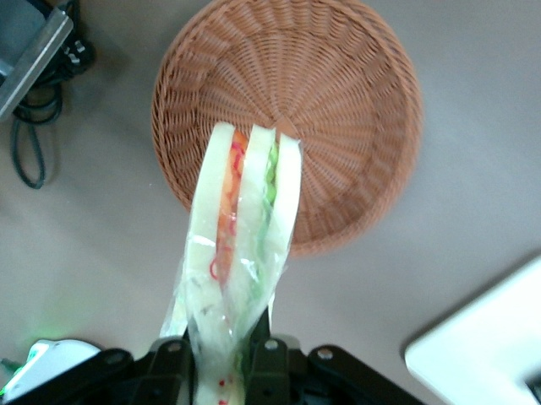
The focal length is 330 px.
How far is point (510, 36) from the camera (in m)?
0.344
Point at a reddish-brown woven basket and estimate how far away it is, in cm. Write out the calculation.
Pixel: (316, 69)
Edge pixels: (153, 127), (420, 127)
Apparent size = 420 − 153 = 267 px
Real size ≈ 29.0 cm
Distance = focal length × real size ÷ apparent size = 330 × 29.0 ÷ 267 = 35.8 cm
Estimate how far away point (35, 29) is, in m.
0.347
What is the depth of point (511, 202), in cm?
40.1
